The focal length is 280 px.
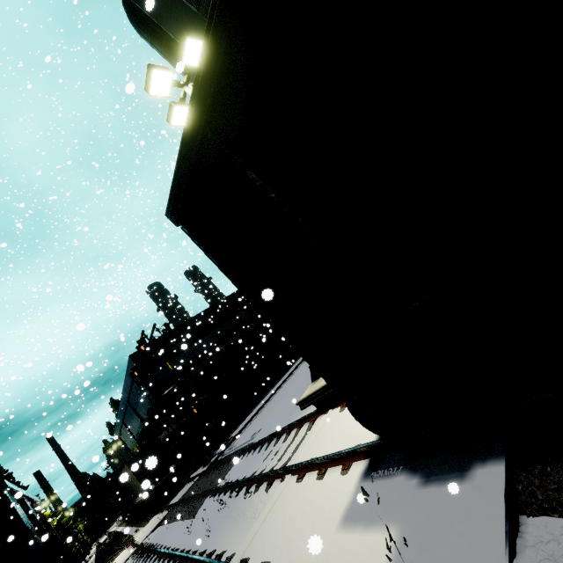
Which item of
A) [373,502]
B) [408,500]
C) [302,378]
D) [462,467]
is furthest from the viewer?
[302,378]

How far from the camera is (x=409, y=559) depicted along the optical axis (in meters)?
2.63

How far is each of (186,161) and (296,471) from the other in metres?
6.54

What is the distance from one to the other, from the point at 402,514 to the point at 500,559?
47.2 inches

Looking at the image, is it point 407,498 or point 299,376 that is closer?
point 407,498

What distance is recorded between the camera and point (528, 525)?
2.25m

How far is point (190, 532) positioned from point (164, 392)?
1564 centimetres

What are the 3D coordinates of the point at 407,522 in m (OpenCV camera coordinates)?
(1.33, 2.54, 2.97)

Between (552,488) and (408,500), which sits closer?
(552,488)

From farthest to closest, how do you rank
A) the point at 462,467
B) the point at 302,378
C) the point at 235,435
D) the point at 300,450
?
1. the point at 235,435
2. the point at 302,378
3. the point at 300,450
4. the point at 462,467

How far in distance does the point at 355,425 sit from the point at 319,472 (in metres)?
1.18

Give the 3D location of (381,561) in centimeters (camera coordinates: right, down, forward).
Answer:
(101, 283, 285)

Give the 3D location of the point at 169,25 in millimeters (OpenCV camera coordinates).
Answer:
(-3505, -7986, 8797)

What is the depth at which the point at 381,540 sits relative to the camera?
10.0 feet

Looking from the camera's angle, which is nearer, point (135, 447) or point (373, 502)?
point (373, 502)

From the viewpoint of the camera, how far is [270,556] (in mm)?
4500

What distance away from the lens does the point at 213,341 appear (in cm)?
2919

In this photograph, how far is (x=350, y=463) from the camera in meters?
4.80

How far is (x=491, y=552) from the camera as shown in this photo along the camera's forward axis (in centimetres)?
216

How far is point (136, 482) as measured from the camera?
20828 mm

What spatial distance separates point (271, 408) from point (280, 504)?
47.8 ft

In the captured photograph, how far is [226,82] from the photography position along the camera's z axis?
9.46 ft

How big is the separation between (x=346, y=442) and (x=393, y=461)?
180cm
